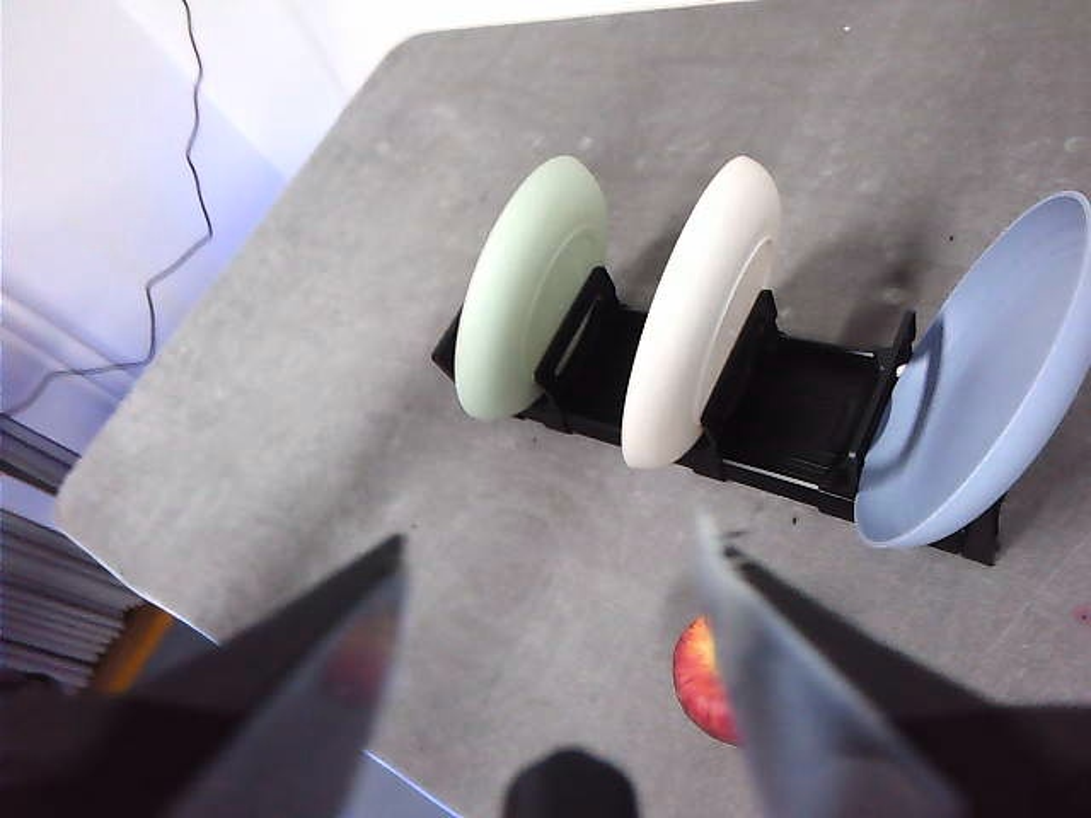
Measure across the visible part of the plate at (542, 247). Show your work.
True size ≈ 18.2 cm
Opposite edges: (467, 411), (586, 167)
Size in the image = sqrt((586 - 467)^2 + (411 - 167)^2) = 271 px
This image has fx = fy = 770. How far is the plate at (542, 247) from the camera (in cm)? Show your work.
Distance = focal length * true size / size in the image = 770 * 18.2 / 271 = 51.7 cm
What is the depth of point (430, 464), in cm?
65.0
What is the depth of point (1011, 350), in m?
0.406
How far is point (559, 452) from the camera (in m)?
0.600
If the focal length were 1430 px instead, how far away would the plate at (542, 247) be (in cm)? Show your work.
Distance = focal length * true size / size in the image = 1430 * 18.2 / 271 = 96.0 cm
